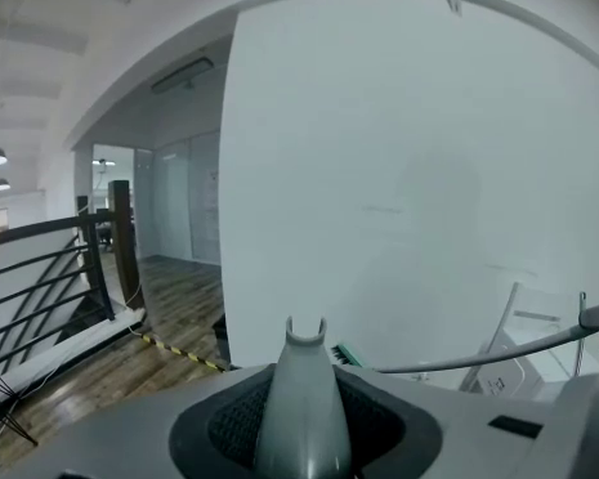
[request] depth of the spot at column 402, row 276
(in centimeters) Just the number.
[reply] 66.0
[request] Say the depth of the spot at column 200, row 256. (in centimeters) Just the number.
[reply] 330.5
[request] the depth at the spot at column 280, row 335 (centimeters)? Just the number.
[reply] 85.6
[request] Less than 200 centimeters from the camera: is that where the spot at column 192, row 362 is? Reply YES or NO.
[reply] YES
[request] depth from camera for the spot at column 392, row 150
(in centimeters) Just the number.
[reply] 62.6
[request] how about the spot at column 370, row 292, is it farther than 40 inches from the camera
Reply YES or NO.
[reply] NO
